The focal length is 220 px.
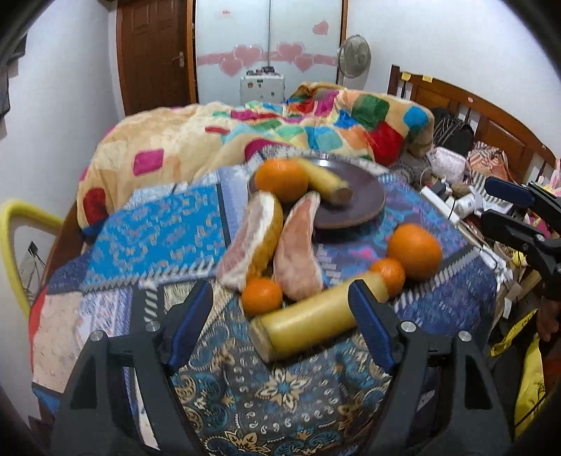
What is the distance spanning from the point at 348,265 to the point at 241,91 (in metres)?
1.723

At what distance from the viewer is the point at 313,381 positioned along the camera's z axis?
0.126m

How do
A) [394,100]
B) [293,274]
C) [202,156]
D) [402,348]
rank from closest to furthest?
[402,348] < [293,274] < [202,156] < [394,100]

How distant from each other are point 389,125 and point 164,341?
0.774 m

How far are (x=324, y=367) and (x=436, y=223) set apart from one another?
26.3 centimetres

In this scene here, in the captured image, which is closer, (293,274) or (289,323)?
(289,323)

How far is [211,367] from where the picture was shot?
13.3cm

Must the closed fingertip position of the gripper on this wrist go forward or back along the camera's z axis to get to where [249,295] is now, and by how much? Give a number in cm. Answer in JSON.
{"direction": "forward", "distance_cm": 3.2}

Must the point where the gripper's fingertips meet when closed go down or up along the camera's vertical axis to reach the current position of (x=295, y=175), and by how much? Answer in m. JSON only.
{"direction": "up", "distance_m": 0.094}

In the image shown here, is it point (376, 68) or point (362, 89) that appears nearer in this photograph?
point (376, 68)

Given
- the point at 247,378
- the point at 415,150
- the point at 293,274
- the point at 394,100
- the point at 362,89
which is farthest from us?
the point at 362,89

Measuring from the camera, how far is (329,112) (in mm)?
825

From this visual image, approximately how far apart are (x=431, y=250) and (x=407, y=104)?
2.189ft

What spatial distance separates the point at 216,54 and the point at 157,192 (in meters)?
1.826

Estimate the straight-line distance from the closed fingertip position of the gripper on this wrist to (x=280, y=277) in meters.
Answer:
0.053

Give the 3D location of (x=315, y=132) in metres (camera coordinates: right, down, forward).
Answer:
(0.107, -0.293, 0.626)

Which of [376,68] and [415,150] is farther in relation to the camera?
[376,68]

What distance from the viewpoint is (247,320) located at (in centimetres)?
16.8

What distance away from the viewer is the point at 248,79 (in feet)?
4.642

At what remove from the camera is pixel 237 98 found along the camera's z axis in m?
1.765

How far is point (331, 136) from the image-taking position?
0.613m

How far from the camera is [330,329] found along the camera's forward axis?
5.51 inches

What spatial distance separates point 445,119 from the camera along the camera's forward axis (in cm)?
83.4

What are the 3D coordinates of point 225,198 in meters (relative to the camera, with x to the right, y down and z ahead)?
(-0.080, -0.040, 0.305)

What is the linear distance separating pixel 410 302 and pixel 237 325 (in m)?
0.161

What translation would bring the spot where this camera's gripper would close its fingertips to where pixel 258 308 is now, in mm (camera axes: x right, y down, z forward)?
(-18, 28, 27)

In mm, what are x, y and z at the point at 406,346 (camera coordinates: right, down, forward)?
(45, 43, 59)
